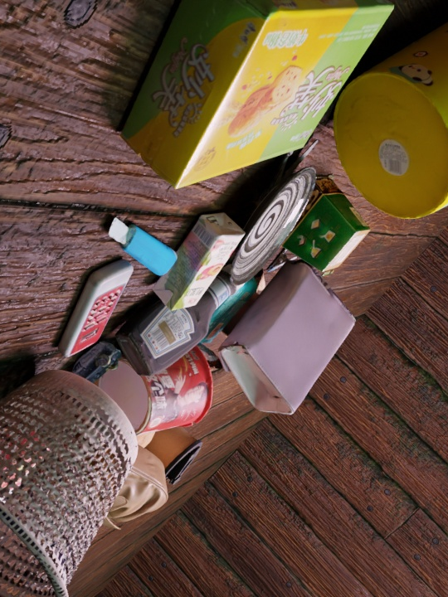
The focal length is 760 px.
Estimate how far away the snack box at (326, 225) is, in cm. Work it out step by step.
Opposite edges: (332, 179), (288, 252)
Physical size ≈ 12.5 cm
Apparent size = sqrt((332 - 288)^2 + (252 - 179)^2) = 85 px
Distance from the camera = focal length * physical size / apparent size = 760 * 12.5 / 85 = 111.8 cm
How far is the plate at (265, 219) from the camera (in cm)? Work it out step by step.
Opposite edges: (312, 167), (232, 282)
Physical size ≈ 17.9 cm
Apparent size = sqrt((312 - 232)^2 + (282 - 167)^2) = 140 px
Distance from the camera = focal length * physical size / apparent size = 760 * 17.9 / 140 = 97.2 cm
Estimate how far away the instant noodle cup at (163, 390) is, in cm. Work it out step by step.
Opposite edges: (98, 386), (210, 368)
Physical size ≈ 15.4 cm
Apparent size = sqrt((210 - 98)^2 + (386 - 368)^2) = 113 px
Distance from the camera = focal length * physical size / apparent size = 760 * 15.4 / 113 = 103.6 cm
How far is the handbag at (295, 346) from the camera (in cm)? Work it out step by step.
Opposite edges: (331, 289), (248, 400)
Physical size ≈ 20.6 cm
Apparent size = sqrt((331 - 248)^2 + (400 - 289)^2) = 139 px
Distance from the camera = focal length * physical size / apparent size = 760 * 20.6 / 139 = 112.6 cm
